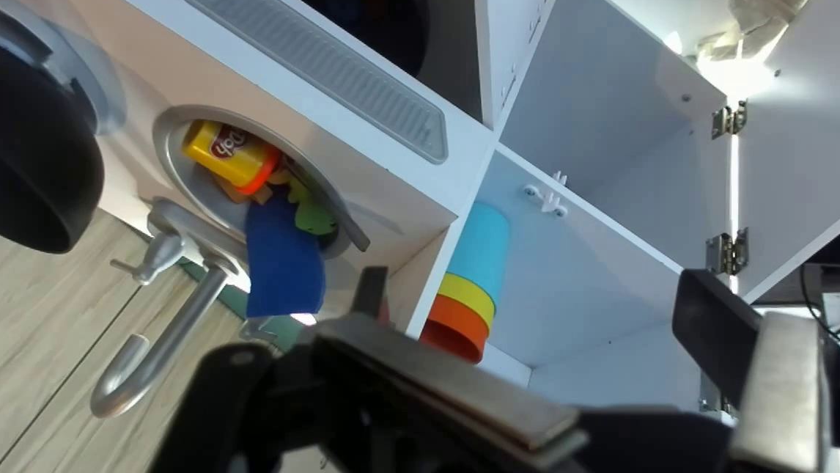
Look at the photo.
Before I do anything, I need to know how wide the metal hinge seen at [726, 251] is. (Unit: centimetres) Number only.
3.6

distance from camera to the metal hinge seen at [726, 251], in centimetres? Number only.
49.3

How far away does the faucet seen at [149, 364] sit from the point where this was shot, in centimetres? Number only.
43.5

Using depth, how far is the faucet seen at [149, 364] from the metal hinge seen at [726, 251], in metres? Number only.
0.509

